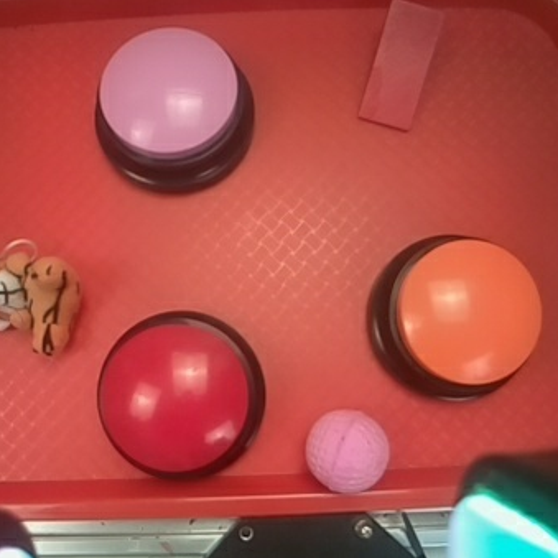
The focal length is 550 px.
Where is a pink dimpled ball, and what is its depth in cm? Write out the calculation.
Position in the image: (348, 448)
Edges: (305, 451), (389, 451)
Apparent span = 389 - 305 = 84 px
Physical span ≈ 4.1 cm
Depth = focal length × physical span / apparent span = 550 × 4.1 / 84 = 26.8 cm
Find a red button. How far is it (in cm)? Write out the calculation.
Position in the image: (178, 392)
Edges: (97, 395), (264, 395)
Apparent span = 264 - 97 = 167 px
Physical span ≈ 8.2 cm
Depth = focal length × physical span / apparent span = 550 × 8.2 / 167 = 27.0 cm
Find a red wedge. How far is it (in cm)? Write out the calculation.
Position in the image: (404, 60)
Edges: (376, 57), (426, 72)
Apparent span = √((426 - 376)² + (72 - 57)²) = 52 px
Physical span ≈ 3.0 cm
Depth = focal length × physical span / apparent span = 550 × 3.0 / 52 = 31.7 cm
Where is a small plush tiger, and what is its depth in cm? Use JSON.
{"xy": [35, 298], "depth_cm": 26.9}
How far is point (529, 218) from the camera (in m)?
0.300
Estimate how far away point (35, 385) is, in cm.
29.4
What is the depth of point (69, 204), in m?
0.302
